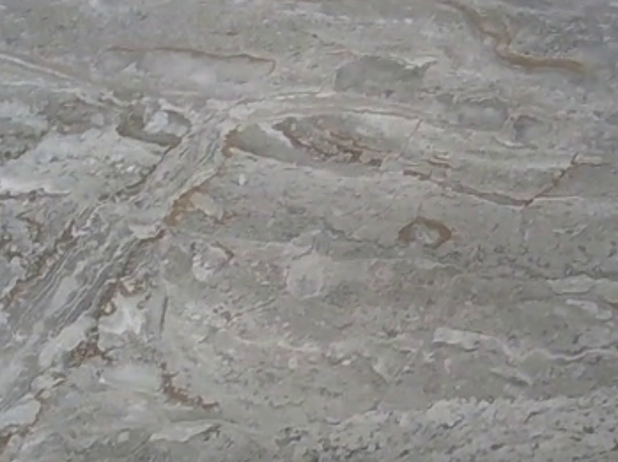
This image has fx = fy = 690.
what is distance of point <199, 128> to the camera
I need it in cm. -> 24.1 cm
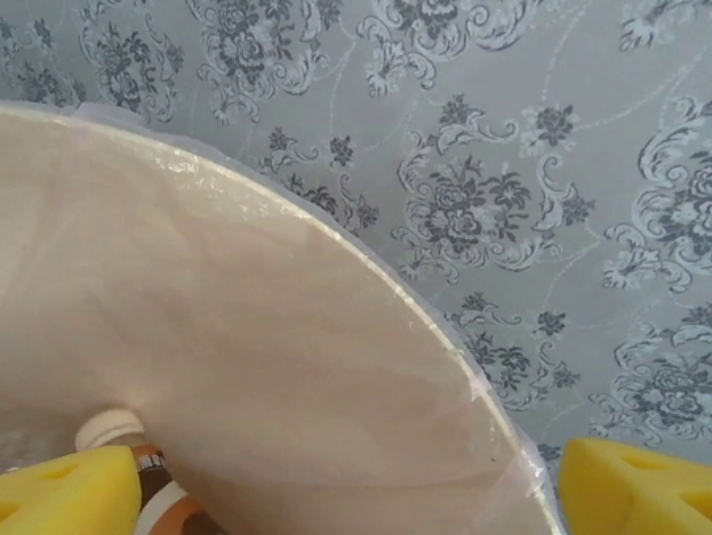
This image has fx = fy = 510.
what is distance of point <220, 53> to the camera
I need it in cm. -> 22.2 cm
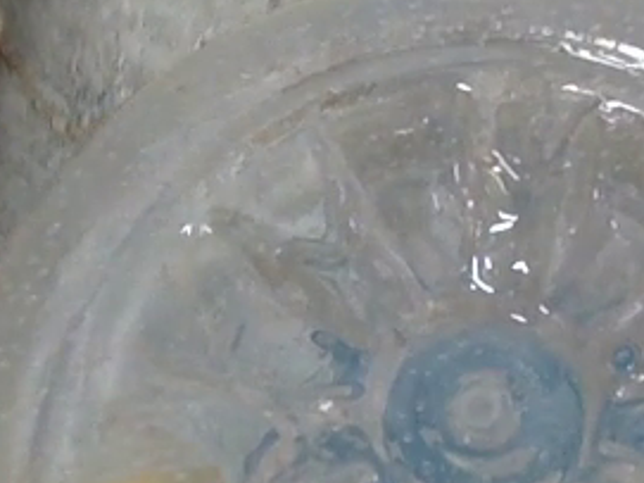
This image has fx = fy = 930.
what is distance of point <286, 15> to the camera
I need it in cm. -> 18.3 cm
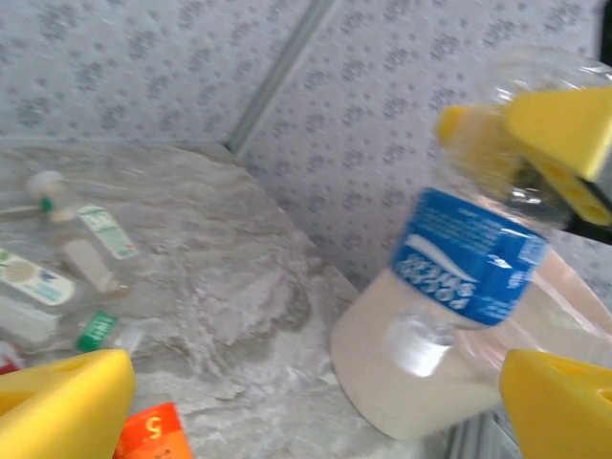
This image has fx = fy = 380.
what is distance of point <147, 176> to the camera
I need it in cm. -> 60.7 cm
